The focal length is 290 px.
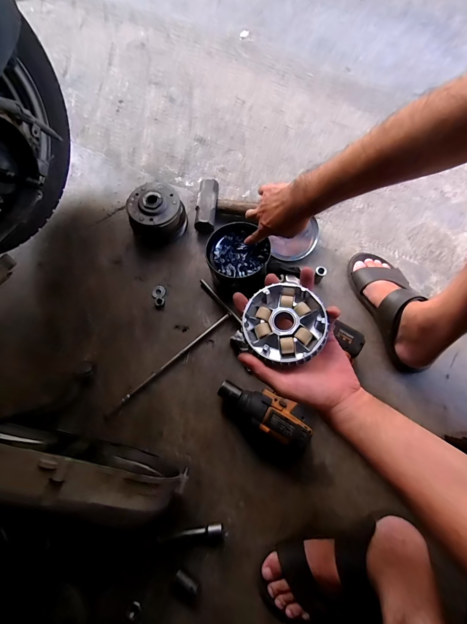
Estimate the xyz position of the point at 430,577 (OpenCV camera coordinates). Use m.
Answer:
(0.234, 0.315, 0.353)

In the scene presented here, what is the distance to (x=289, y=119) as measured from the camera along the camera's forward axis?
0.917 m

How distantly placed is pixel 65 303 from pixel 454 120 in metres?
0.669

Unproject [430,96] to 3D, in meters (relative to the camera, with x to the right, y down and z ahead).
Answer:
(0.176, -0.192, 0.253)

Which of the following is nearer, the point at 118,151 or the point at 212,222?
the point at 212,222

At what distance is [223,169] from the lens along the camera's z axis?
783 millimetres

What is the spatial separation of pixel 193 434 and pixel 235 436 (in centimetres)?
7.6

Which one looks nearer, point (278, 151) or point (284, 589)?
point (284, 589)

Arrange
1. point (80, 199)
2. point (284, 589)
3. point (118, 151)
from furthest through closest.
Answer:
point (118, 151), point (80, 199), point (284, 589)

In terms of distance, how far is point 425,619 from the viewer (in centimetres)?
30.3

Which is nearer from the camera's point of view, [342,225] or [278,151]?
[342,225]

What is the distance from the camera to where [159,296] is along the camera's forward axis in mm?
622

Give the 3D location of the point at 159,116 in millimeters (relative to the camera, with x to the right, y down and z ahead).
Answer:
(-221, -582, 859)

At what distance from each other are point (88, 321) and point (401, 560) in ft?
2.055

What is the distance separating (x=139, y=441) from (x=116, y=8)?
5.957 feet

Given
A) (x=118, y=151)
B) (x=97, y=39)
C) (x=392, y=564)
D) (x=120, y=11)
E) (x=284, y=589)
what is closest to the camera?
(x=392, y=564)

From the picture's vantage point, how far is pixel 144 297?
0.618m

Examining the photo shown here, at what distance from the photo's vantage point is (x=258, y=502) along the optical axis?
1.626ft

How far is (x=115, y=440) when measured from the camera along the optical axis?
50.7 cm

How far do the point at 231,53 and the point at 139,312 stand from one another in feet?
4.003

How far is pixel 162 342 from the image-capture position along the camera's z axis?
0.587m

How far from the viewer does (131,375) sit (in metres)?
0.559

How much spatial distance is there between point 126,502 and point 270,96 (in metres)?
1.177
